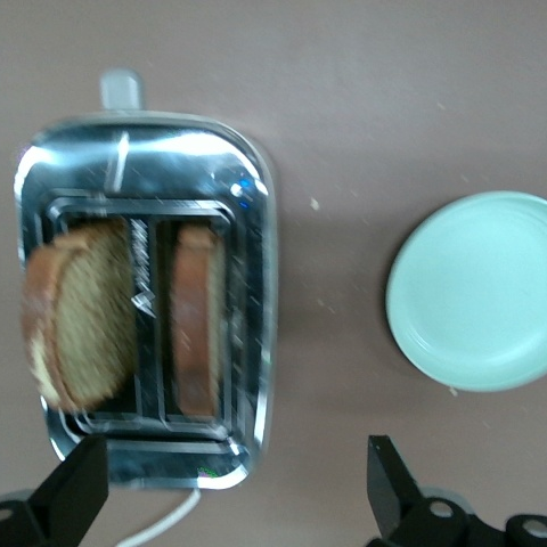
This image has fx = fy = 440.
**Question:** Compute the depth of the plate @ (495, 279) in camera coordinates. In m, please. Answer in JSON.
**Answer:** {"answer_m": 0.432}

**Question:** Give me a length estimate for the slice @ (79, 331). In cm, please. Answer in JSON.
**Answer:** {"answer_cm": 10.3}

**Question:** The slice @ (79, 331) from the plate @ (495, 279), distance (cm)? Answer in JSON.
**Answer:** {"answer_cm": 37.9}

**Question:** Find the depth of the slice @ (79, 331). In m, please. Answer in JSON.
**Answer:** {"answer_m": 0.246}

